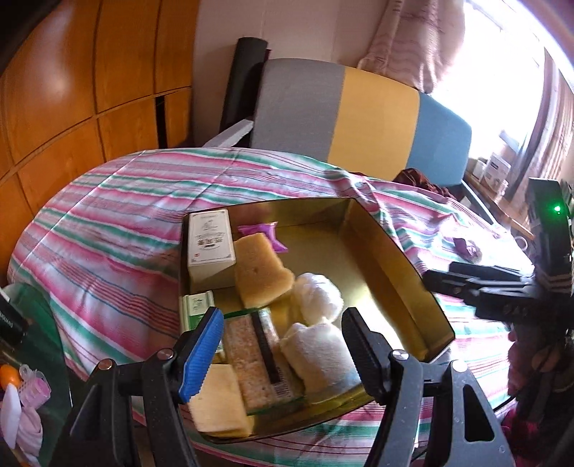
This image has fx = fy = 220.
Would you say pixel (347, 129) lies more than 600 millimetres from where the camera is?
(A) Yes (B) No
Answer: A
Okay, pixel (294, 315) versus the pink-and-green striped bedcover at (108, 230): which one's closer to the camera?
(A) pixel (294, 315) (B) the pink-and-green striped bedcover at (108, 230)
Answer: A
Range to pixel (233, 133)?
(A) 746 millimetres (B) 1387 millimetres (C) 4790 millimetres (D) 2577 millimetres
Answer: A
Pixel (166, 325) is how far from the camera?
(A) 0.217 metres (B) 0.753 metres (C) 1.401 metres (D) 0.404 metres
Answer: A
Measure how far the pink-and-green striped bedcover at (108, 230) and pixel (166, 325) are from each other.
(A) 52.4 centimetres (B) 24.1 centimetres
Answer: B
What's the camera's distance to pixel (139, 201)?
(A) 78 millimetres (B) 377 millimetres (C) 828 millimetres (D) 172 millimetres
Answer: B
